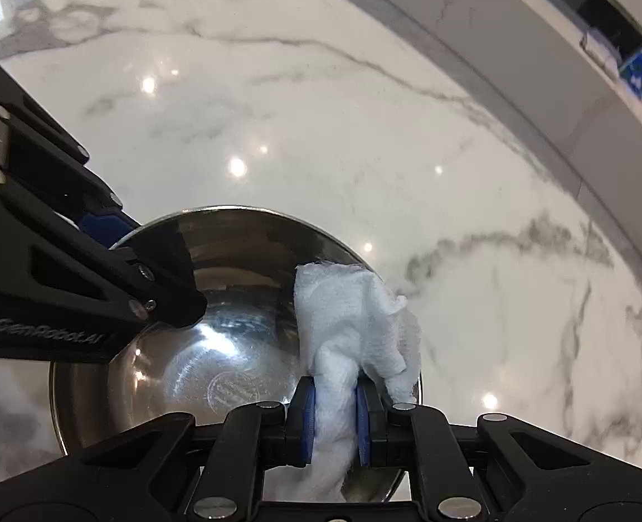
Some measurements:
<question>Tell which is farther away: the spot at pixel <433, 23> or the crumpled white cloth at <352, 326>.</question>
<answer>The spot at pixel <433, 23></answer>
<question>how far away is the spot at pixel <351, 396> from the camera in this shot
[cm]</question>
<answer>12.9 centimetres</answer>
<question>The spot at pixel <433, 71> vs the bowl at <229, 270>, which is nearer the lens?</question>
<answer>The bowl at <229, 270></answer>
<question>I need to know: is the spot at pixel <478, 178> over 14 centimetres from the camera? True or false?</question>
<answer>True</answer>
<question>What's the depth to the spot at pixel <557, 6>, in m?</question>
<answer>1.047 metres</answer>
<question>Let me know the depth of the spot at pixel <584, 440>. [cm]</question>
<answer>25.6 centimetres</answer>
